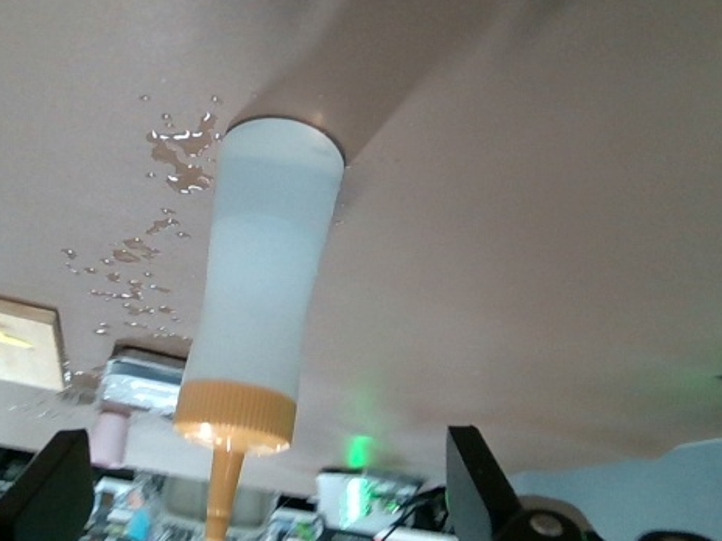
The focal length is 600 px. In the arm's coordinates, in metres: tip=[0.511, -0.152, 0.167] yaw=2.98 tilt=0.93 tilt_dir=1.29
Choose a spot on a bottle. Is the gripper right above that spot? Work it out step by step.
Bottle: at (262, 269)
Going straight down, the gripper lands at: (342, 5)
Gap right in the image ~ -0.025 m
Gap up in the image ~ -0.083 m
Image right, in the arm's axes = (cos(yaw), sin(yaw)) = (cos(2.98), sin(2.98)) = (-0.987, 0.161)
Image up, in the arm's axes = (-sin(yaw), cos(yaw)) = (-0.161, -0.987)
Move = gap right * image right + gap up * image up = -0.025 * (-0.987, 0.161) + (-0.083) * (-0.161, -0.987) = (0.038, 0.078) m
Goal = tip + move = (0.511, -0.152) + (0.038, 0.078) = (0.549, -0.074) m
Distance to move = sqrt(0.038**2 + 0.078**2) = 0.087 m
Lined up (within 0.02 m)? 0.087 >= 0.02, so no
